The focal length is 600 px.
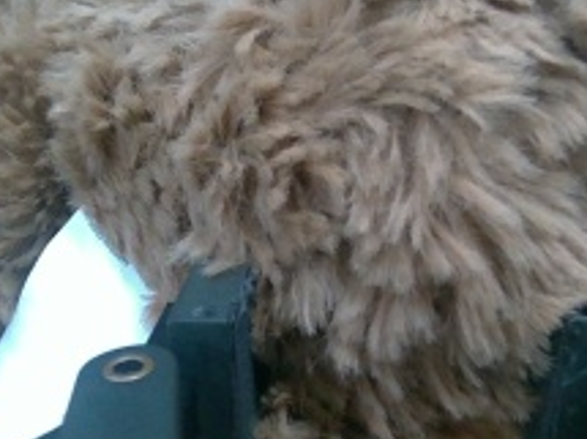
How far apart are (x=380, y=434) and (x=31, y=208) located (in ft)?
0.249

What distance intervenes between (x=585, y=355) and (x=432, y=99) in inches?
1.45

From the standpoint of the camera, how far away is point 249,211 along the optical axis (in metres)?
0.081

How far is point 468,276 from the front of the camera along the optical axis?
73mm

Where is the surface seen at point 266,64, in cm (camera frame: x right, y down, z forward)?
(-0.4, -2.1, 8.1)

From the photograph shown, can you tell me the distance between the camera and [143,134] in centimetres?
8.8

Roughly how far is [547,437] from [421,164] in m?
0.039

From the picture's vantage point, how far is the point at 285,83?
0.264 feet

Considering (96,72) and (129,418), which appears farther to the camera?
(96,72)

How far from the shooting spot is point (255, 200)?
80 millimetres

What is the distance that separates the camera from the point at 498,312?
0.240 feet

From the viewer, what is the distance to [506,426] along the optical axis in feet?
0.265

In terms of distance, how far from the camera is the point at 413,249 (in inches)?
2.92

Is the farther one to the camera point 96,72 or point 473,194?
point 96,72

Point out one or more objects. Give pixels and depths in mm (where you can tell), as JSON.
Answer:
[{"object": "label", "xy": [72, 304]}, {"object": "bear", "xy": [331, 126], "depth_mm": 78}]

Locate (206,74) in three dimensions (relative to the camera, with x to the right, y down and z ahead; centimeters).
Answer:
(-1.2, -2.0, 8.4)
